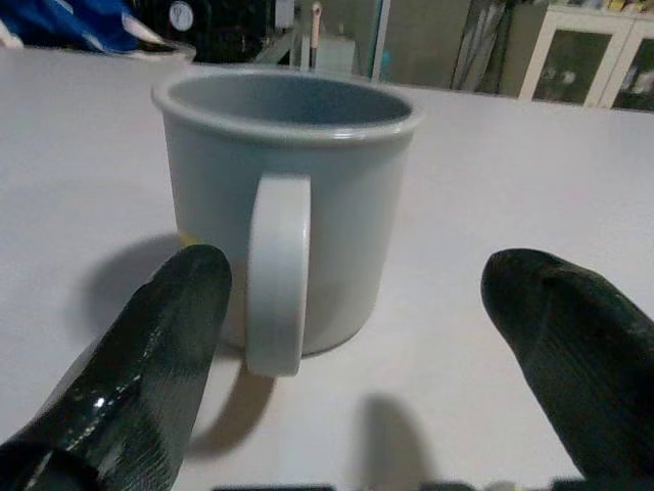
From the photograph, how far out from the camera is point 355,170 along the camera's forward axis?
0.120 metres

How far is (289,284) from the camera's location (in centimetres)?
9.2

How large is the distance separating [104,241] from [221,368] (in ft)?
0.297

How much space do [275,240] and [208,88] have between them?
92mm

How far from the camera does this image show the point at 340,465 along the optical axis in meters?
0.110

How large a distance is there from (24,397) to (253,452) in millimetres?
68

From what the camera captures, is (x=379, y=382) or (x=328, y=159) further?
(x=379, y=382)

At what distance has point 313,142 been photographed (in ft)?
0.358

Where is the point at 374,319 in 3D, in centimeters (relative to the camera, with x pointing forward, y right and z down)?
(16.1, 1.7, 3.0)

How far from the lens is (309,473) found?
0.108 meters

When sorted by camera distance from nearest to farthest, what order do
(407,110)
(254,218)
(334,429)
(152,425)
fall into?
(152,425), (254,218), (334,429), (407,110)

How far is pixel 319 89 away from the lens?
0.175 m

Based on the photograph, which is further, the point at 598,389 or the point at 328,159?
the point at 328,159

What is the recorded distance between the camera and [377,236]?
0.480 ft

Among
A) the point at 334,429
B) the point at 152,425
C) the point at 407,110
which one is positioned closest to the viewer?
the point at 152,425

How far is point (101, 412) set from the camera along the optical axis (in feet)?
0.177

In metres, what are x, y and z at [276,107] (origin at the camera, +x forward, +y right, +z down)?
(0.177, -0.023, -0.057)

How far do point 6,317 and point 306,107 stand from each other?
136 millimetres

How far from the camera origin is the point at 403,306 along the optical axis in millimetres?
168

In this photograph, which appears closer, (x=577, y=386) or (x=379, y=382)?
(x=577, y=386)

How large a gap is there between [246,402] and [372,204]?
72 mm

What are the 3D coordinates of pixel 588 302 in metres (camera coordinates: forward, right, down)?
(0.072, 0.045, 0.011)

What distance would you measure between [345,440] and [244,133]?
89 mm
